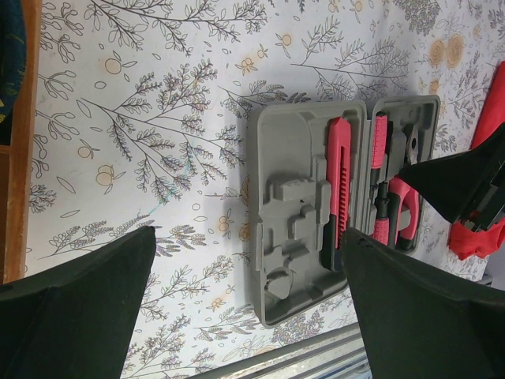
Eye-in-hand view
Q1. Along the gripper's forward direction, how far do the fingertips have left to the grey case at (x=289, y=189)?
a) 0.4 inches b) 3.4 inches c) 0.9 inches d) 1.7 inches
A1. b

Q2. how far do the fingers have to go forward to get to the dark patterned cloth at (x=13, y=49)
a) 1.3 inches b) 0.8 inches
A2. a

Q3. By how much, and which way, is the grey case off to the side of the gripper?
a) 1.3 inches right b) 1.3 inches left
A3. a

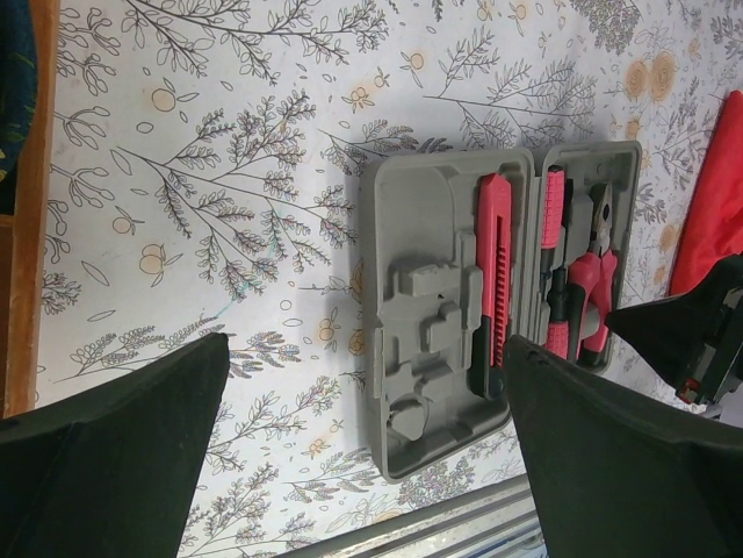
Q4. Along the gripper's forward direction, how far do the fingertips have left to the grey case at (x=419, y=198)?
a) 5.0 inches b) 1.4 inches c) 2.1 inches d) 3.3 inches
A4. a

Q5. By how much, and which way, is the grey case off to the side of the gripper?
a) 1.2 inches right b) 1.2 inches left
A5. a

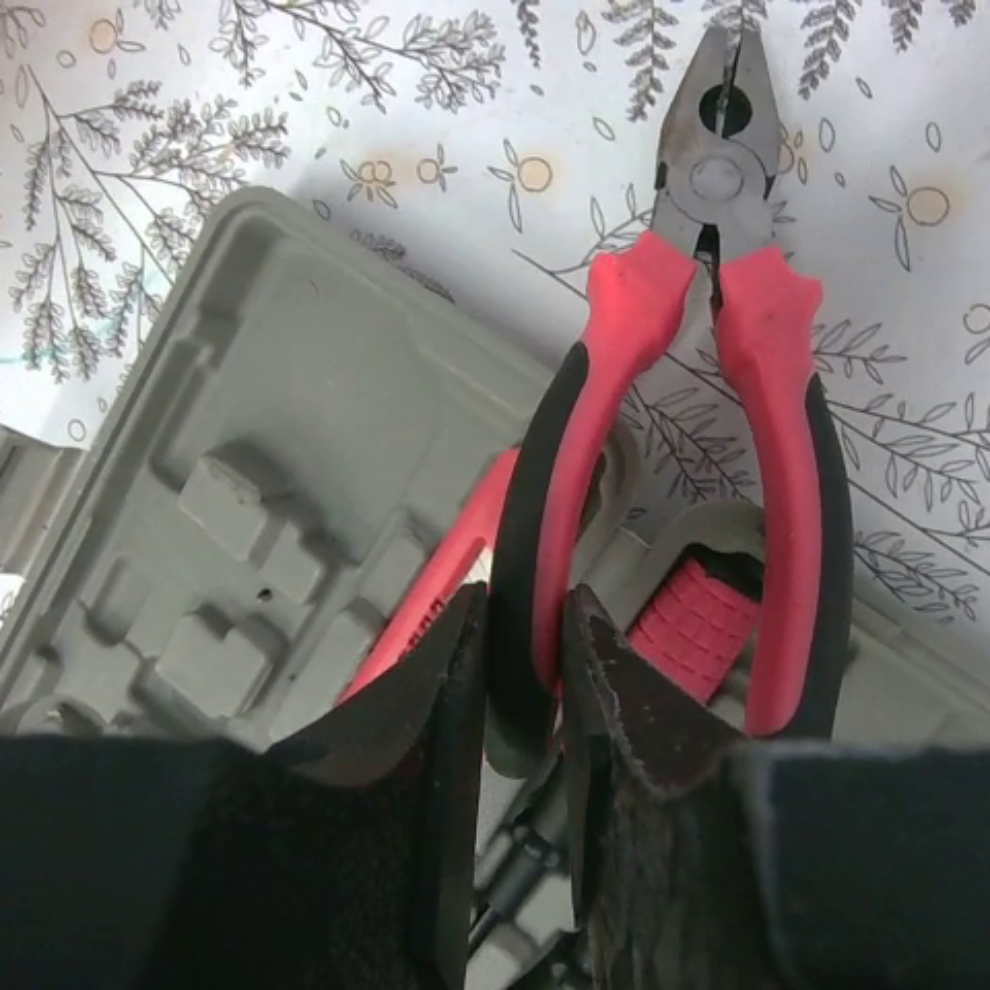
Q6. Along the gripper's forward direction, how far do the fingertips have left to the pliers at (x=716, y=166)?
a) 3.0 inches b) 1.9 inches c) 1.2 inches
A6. a

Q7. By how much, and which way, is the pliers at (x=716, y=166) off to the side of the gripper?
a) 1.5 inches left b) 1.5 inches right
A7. b

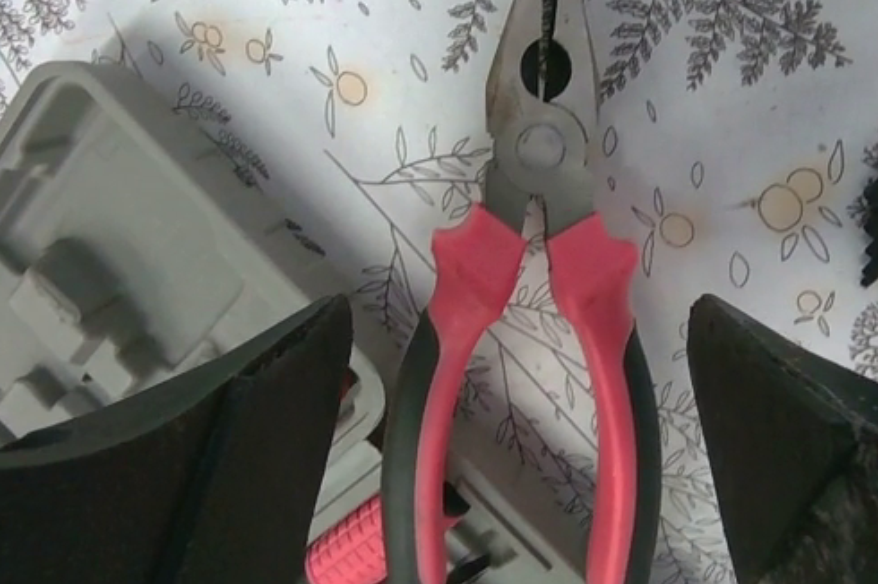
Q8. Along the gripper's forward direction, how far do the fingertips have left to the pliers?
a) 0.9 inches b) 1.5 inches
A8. b

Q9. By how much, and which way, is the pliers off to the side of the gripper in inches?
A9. 0.2 inches right

